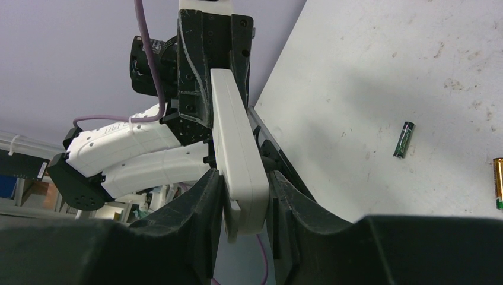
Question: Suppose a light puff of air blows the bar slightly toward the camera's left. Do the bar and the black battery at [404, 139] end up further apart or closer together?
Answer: further apart

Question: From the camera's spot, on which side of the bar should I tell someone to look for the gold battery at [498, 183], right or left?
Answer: right

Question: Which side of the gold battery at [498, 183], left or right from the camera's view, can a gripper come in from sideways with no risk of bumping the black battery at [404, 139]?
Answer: right

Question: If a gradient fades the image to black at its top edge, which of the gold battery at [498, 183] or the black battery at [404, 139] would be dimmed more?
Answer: the black battery

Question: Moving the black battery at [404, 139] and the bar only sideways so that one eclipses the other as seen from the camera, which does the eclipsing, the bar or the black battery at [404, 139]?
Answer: the bar

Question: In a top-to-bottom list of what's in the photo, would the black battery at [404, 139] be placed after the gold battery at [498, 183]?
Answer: no

